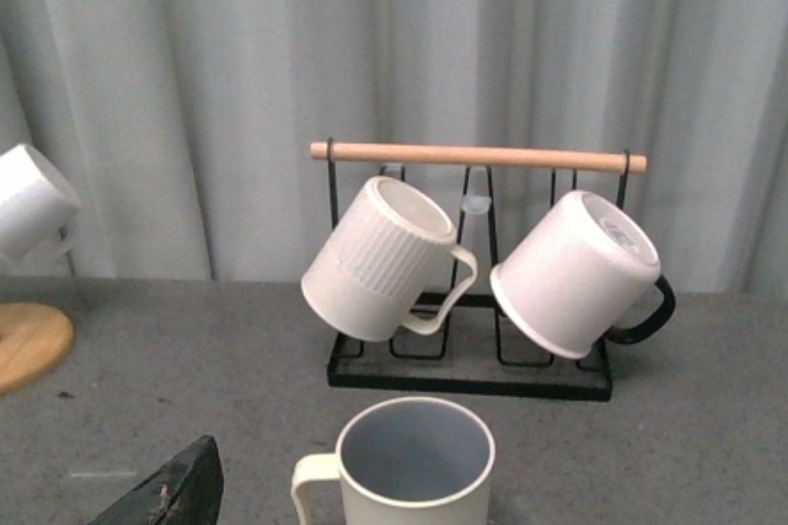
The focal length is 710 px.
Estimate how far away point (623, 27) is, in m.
0.588
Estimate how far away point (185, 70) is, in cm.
62.2
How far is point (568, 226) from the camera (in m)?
0.475
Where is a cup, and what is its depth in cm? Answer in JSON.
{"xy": [412, 462], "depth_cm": 42.9}
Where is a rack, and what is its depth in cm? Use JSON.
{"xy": [480, 355], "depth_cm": 60.4}
